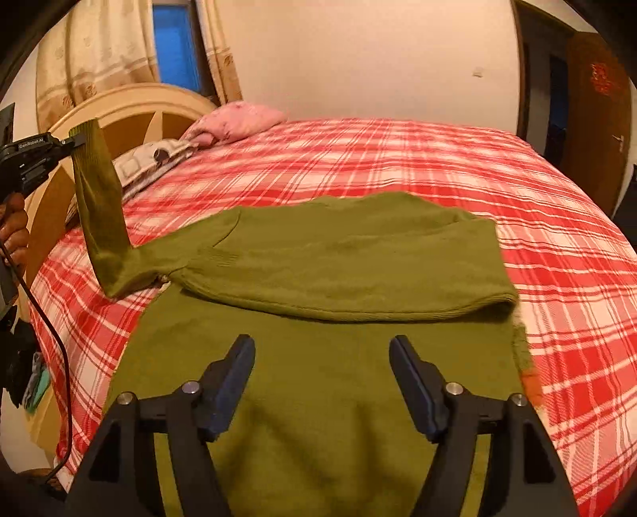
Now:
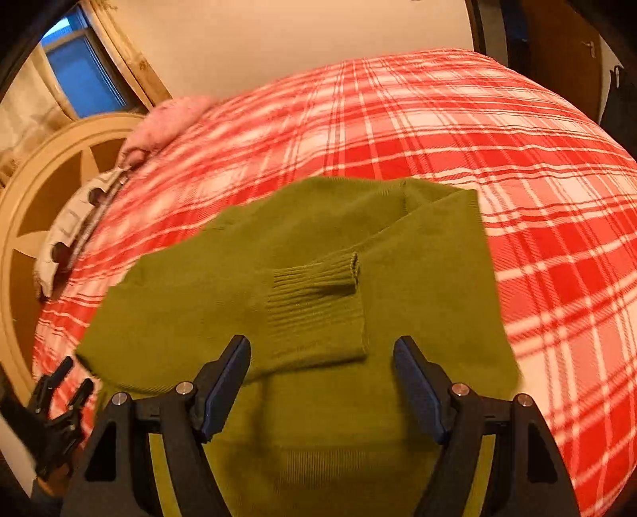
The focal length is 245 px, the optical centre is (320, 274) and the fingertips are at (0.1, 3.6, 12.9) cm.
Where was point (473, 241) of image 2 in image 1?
[490, 247]
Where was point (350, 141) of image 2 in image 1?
[418, 181]
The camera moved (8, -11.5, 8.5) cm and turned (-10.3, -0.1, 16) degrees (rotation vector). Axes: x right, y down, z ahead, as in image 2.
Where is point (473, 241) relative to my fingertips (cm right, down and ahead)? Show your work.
Same point in image 1: (490, 247)
Lens distortion: too large to triangulate
Depth ≈ 14.2 cm
Right of the camera ≈ 10.4 cm
Down from the camera ≈ -2.2 cm
From the fingertips = (right, down, depth) - fingertips = (10.4, -2.2, 14.2) - (0.1, 3.6, 12.9) = (10.3, -5.8, 1.3) cm
Between the fingers? no
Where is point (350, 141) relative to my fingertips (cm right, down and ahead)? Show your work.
Same point in image 1: (418, 181)
Lens distortion: too large to triangulate
Depth ≈ 28.5 cm
Right of the camera ≈ 3.9 cm
Down from the camera ≈ -17.3 cm
From the fingertips = (right, down, depth) - fingertips = (3.9, -17.3, 28.5) - (0.1, 3.6, 12.9) = (3.8, -20.9, 15.6) cm
Between the fingers? no
